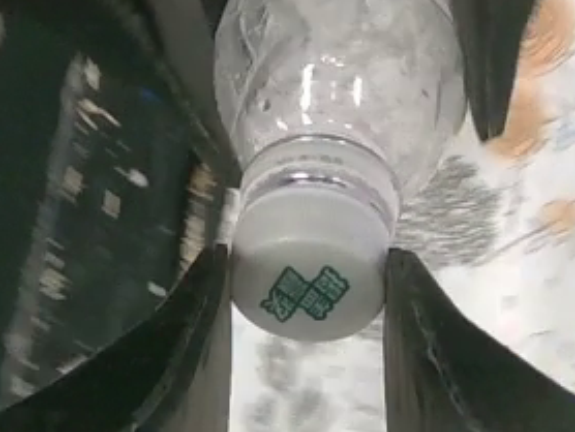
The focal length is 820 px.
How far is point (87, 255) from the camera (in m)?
0.38
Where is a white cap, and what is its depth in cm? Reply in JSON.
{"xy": [309, 242], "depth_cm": 13.8}
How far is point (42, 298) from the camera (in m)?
0.38
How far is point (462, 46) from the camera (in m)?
0.18
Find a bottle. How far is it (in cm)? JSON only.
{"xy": [336, 42], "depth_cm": 16.6}
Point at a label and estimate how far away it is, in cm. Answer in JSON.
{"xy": [294, 294], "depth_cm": 14.5}
